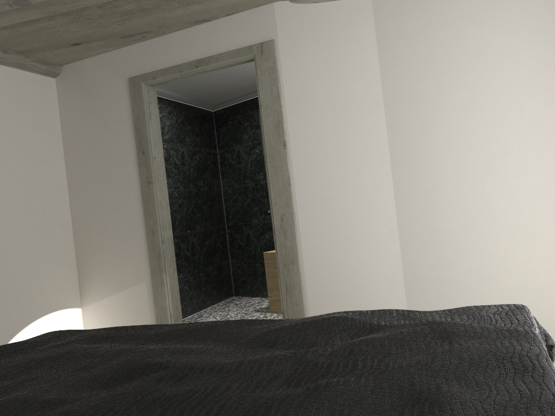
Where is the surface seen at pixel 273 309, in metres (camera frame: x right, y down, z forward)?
(-0.04, 1.22, 6.40)

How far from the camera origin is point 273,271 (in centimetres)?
635

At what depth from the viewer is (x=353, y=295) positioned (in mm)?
3832

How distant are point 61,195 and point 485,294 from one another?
388cm

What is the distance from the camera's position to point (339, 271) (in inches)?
152

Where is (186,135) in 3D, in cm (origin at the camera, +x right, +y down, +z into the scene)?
(-120, -99, 730)

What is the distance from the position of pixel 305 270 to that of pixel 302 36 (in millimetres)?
1752

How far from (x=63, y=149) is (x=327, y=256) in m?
2.87

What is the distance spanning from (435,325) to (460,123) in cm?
208

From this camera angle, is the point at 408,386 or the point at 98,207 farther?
the point at 98,207

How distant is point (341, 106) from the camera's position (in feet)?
12.5

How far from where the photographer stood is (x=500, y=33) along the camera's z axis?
323 centimetres

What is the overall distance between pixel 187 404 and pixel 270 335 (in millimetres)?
593

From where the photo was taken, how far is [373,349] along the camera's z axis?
156cm

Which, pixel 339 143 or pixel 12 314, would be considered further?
pixel 12 314

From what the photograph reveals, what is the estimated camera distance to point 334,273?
3877 mm

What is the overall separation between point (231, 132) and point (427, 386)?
683 centimetres

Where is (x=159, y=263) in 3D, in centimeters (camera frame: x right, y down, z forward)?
(-100, 47, 469)

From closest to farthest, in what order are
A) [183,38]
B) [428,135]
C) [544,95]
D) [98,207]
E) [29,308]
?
[544,95], [428,135], [183,38], [29,308], [98,207]

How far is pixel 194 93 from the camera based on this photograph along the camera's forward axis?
691cm

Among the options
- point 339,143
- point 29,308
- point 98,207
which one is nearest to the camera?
point 339,143

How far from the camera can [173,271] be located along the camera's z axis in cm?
474
